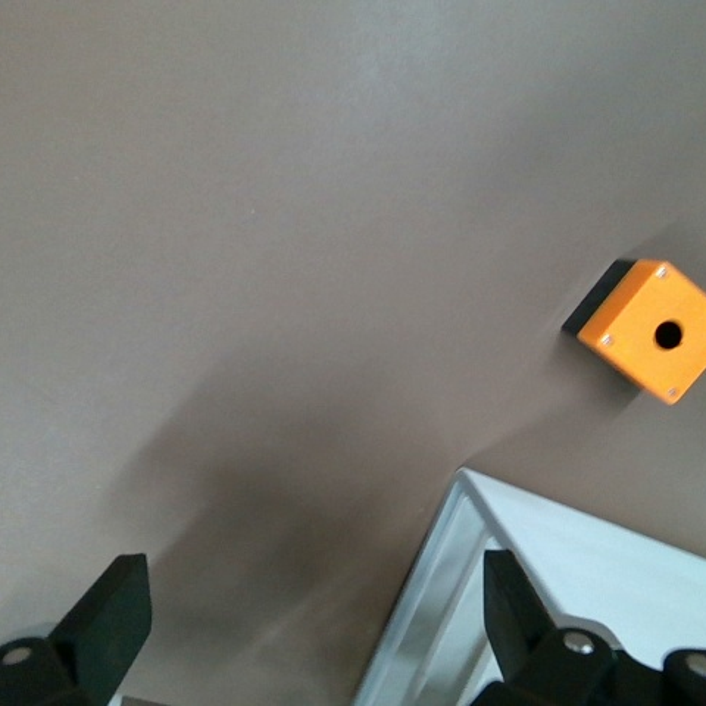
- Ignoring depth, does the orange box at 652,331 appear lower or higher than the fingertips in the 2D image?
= higher
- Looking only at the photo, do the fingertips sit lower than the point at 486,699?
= no
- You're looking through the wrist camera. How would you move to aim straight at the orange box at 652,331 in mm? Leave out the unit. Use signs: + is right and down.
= (222, -49)
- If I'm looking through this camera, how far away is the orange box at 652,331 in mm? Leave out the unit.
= 395
